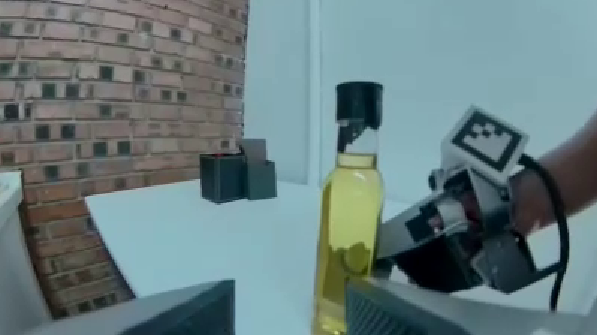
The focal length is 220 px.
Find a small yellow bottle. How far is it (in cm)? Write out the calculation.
Position in the image: (353, 196)
Edge pixels: (322, 212), (379, 217)
Size in the image = sqrt((379 - 322)^2 + (217 - 212)^2) = 57 px
Actual size ≈ 3.7 cm
Depth = focal length * actual size / size in the image = 220 * 3.7 / 57 = 14.3 cm
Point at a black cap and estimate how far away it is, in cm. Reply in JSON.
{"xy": [356, 100], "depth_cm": 12.7}
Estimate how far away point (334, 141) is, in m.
0.720
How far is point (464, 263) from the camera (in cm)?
16.4
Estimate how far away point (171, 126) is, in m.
0.762
